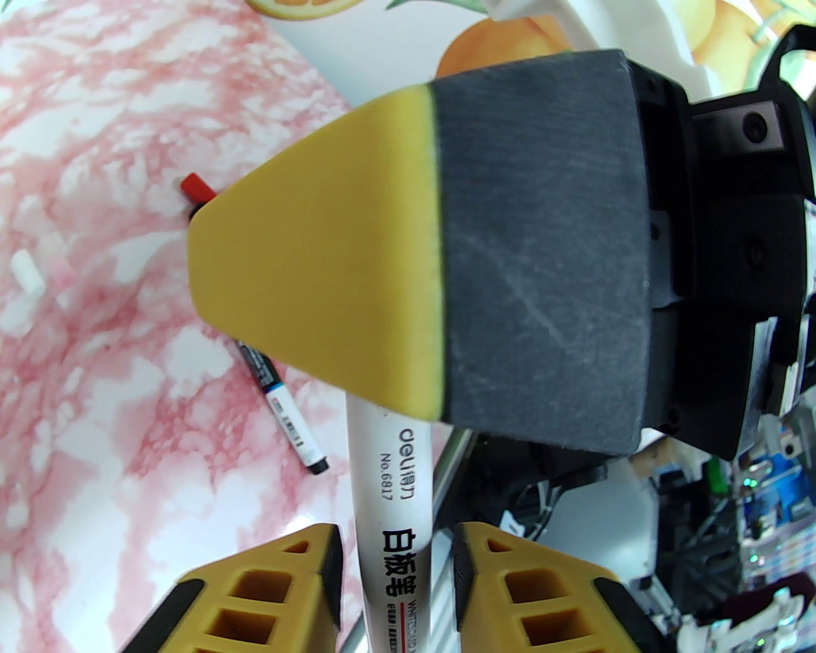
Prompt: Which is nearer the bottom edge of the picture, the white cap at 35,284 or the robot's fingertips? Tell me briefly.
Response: The robot's fingertips are nearer the bottom of the picture than the white cap at 35,284.

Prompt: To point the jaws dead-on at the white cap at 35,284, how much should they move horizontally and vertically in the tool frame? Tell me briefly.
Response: Approximately 20.4 centimetres left and 2.3 centimetres up.

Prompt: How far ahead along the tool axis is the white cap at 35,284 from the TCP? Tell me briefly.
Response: 12.2 centimetres or so.

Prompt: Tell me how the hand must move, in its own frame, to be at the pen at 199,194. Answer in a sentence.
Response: You'd move 13.6 centimetres left, 4.0 centimetres up and 25.8 centimetres forward.

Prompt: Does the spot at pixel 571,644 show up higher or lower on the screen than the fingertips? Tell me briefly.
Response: In the image, the spot at pixel 571,644 appears lower than the fingertips.

